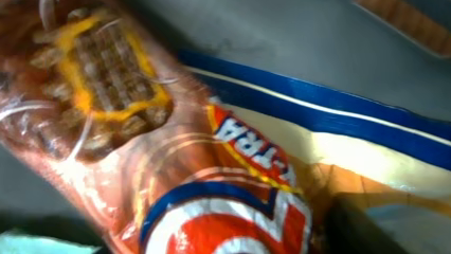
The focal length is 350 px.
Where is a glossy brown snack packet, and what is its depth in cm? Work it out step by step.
Pixel: (32, 54)
Opposite edges: (61, 191), (175, 61)
Size in pixels = sqrt((175 - 61)^2 + (191 - 61)^2) = 173 px
Physical size ≈ 3.4 cm
Depth = focal length * physical size / size in pixels = 350 * 3.4 / 173 = 6.9 cm
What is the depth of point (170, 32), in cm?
9.2
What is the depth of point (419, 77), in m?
0.091
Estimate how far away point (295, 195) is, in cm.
6.9
